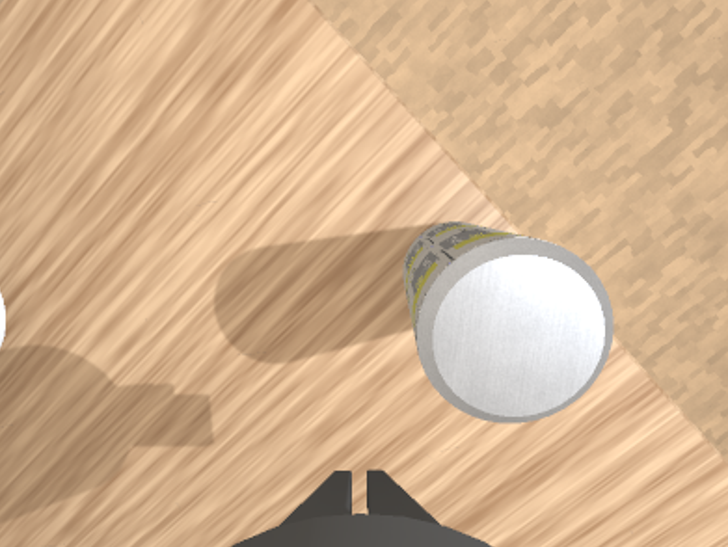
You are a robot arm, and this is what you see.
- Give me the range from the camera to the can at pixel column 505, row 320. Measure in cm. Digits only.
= 12.4
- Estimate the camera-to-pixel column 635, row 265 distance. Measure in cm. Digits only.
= 109.9
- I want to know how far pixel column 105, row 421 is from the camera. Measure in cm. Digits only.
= 28.0
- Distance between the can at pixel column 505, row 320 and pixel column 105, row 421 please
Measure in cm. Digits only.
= 26.6
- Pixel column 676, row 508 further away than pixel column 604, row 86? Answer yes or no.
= no
